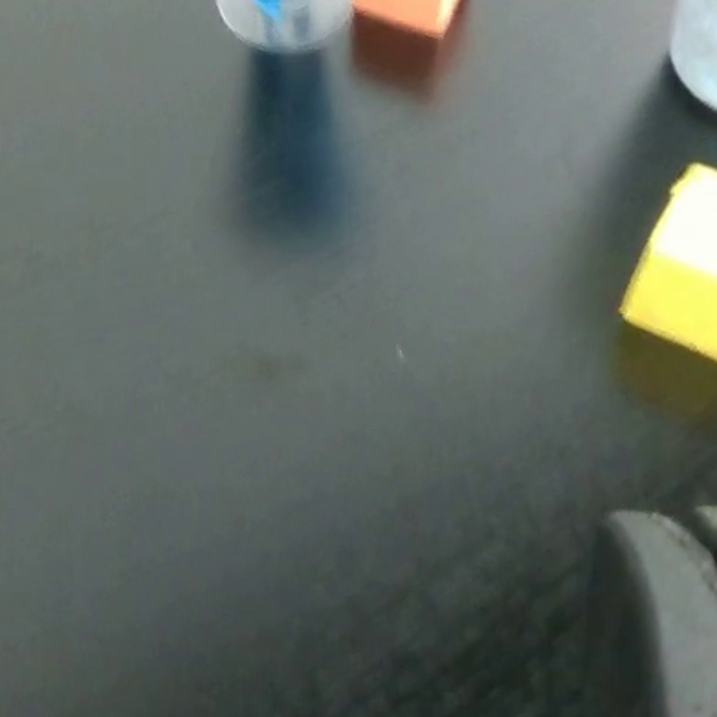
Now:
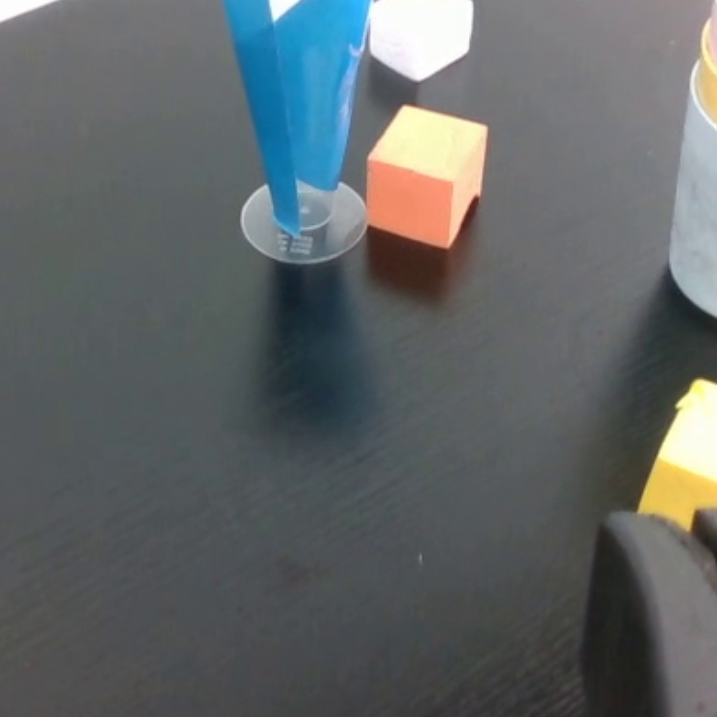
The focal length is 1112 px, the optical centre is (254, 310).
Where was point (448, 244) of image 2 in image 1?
[438, 29]
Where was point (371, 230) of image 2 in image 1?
[356, 12]
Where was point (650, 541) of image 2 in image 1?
on the gripper
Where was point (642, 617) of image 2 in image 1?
on the gripper
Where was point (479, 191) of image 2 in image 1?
out of view
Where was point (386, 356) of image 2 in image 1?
[368, 147]
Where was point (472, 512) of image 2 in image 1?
[453, 305]
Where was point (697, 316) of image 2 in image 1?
[696, 108]
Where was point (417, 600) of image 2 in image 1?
[394, 391]
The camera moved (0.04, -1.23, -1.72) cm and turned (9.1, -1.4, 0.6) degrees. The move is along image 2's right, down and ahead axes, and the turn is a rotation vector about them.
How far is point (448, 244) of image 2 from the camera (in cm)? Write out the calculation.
In image 1: (438, 29)
Lens distortion: small
Without the rotation = (438, 29) rotated by (-9.1, 1.4, -0.6) degrees = (459, 208)
Disparity in y = 208 − 244 = -36 px
Pixels from centre = 208 − 310 = -102 px
Depth = (focal length × move down − pixels from centre × move ahead) / disparity = (1112 × (-1.23) − (-102) × (-1.72)) / (-36) = (-1367.76 − 175.44) / (-36) = -1543.2 / (-36) = 42.9 cm
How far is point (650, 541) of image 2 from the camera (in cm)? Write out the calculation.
In image 1: it moves with the camera, so can't triangulate
Depth ≈ 10.4 cm
